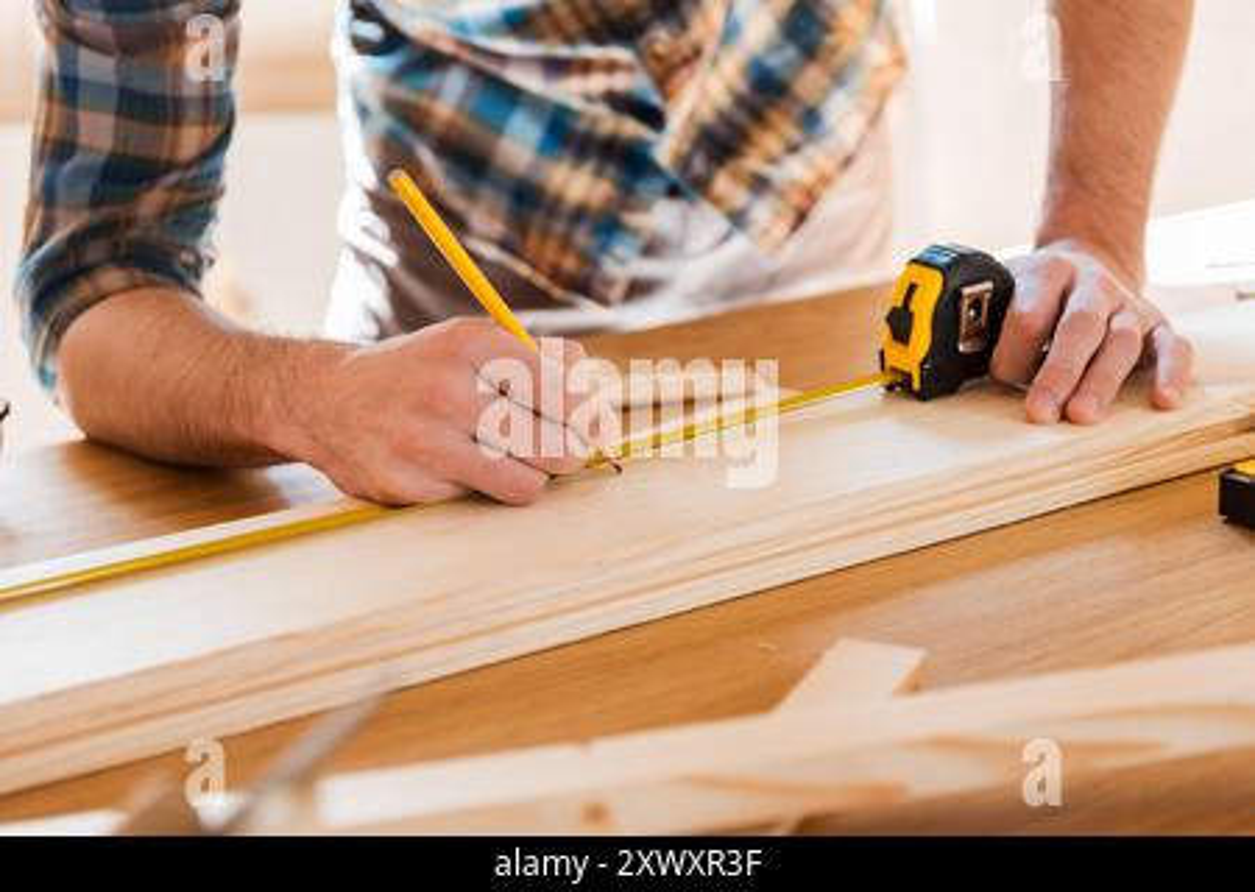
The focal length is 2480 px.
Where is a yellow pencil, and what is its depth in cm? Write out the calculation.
Location: (455, 255)
Opposite edges: (391, 174), (534, 349)
Span in pixels = sqrt((534 - 391)^2 + (349 - 174)^2) = 226 px
Real span ≈ 10.7 cm
Depth = focal length * real span / span in pixels = 2480 * 10.7 / 226 = 117.4 cm
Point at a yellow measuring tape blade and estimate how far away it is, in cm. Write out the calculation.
Location: (740, 419)
Opposite edges: (589, 464), (896, 374)
Span in pixels = sqrt((896 - 589)^2 + (464 - 374)^2) = 320 px
Real span ≈ 15.4 cm
Depth = focal length * real span / span in pixels = 2480 * 15.4 / 320 = 119.3 cm
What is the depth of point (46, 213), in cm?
139.8
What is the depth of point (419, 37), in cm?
149.1
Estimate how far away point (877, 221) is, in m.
1.68
